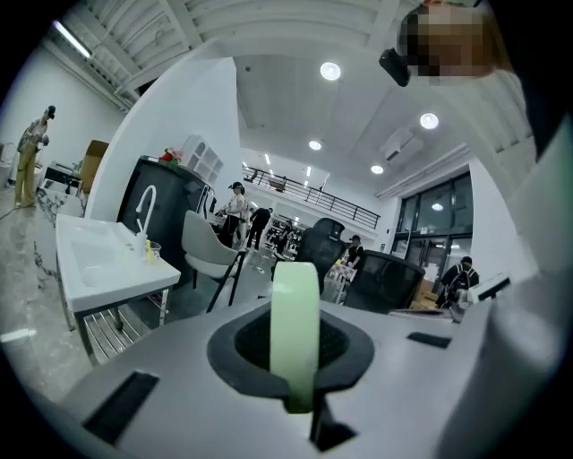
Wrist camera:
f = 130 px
Prompt: what's the gap in depth from point (168, 160) to point (243, 270)
Response: 5 ft

Prompt: how far is it point (347, 235) to point (168, 160)
Response: 21 ft

Prompt: More than 10 ft between the camera and point (365, 173)? True or false?
Response: True

Prompt: Find the real distance, not the image one, between point (243, 270) and point (361, 179).
Response: 22 ft

